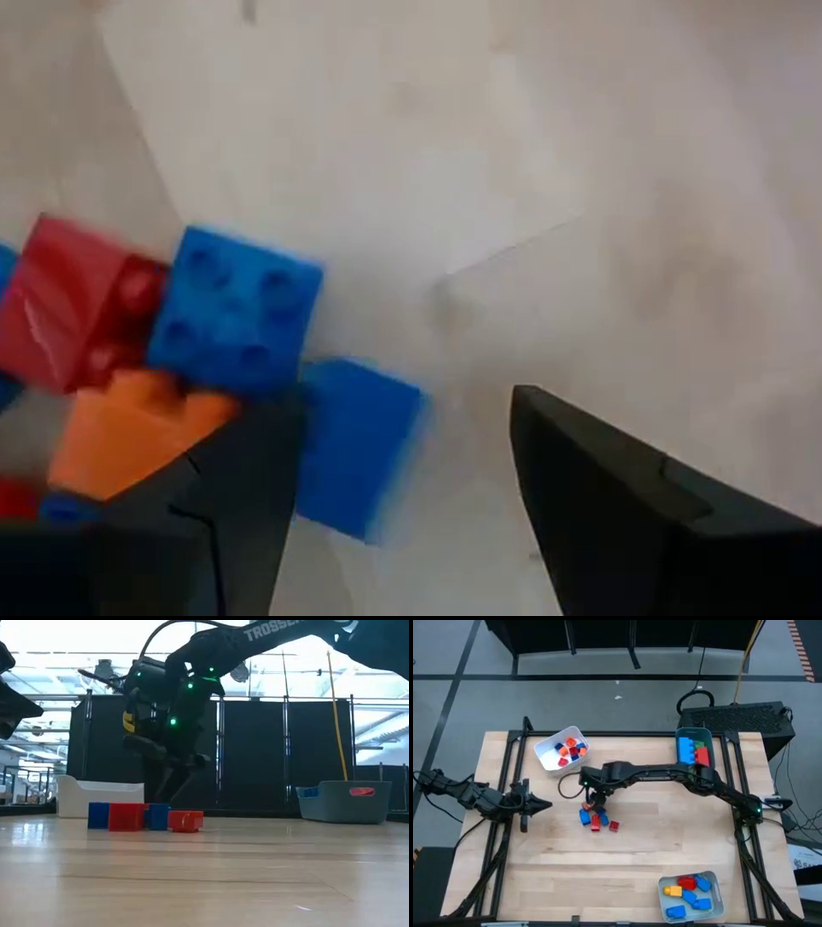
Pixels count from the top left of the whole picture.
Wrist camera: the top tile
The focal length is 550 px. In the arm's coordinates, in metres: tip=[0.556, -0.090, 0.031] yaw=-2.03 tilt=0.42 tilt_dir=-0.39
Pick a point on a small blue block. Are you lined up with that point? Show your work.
Small blue block: pixel (355, 449)
Going straight down, the gripper lands at: (406, 402)
Error right in the picture ≈ -0.011 m
Error up in the picture ≈ -0.010 m
Picture right, in the arm's axes = (cos(yaw), sin(yaw)) = (cos(-2.03), sin(-2.03)) = (-0.443, -0.896)
Picture up, in the arm's axes = (-sin(yaw), cos(yaw)) = (0.896, -0.443)
Move = error right × picture right + error up × picture up = -0.011 × (-0.443, -0.896) + (-0.010) × (0.896, -0.443) = (-0.004, 0.014) m
New position = tip + move = (0.556, -0.090) + (-0.004, 0.014) = (0.552, -0.076) m
Distance to move = √((-0.004)² + 0.014²) = 0.015 m
Lined up (within 0.02 m)? 0.015 < 0.02, so yes
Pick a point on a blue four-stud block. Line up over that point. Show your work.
Blue four-stud block: pixel (237, 308)
Going straight down, the gripper lands at: (406, 402)
Error right in the picture ≈ -0.036 m
Error up in the picture ≈ 0.019 m
Picture right, in the arm's axes = (cos(yaw), sin(yaw)) = (cos(-2.03), sin(-2.03)) = (-0.443, -0.896)
Picture up, in the arm's axes = (-sin(yaw), cos(yaw)) = (0.896, -0.443)
Move = error right × picture right + error up × picture up = -0.036 × (-0.443, -0.896) + 0.019 × (0.896, -0.443) = (0.033, 0.024) m
New position = tip + move = (0.556, -0.090) + (0.033, 0.024) = (0.589, -0.066) m
Distance to move = √(0.033² + 0.024²) = 0.041 m
Lined up already (within 0.02 m)? 0.041 ≥ 0.02, so no
